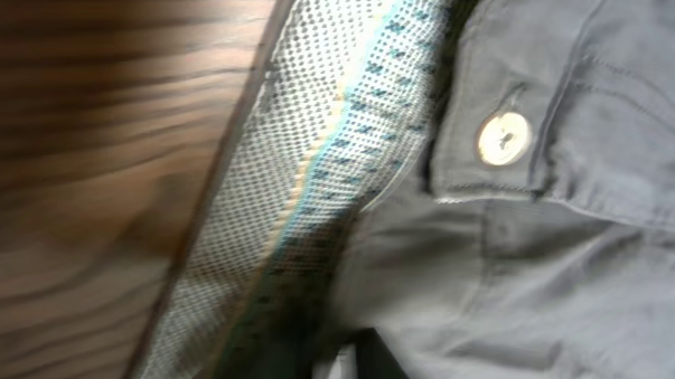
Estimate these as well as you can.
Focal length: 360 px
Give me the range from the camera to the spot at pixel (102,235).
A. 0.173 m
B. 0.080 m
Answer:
B.
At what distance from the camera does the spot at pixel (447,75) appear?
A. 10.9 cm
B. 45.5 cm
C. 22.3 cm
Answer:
A.
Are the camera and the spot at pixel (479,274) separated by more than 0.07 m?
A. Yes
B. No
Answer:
A.
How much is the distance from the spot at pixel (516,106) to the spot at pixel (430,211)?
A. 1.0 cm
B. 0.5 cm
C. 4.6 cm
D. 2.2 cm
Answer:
C.
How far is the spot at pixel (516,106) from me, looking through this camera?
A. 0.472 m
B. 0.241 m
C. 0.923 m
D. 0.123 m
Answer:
D.
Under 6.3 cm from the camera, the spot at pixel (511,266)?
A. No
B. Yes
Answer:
A.
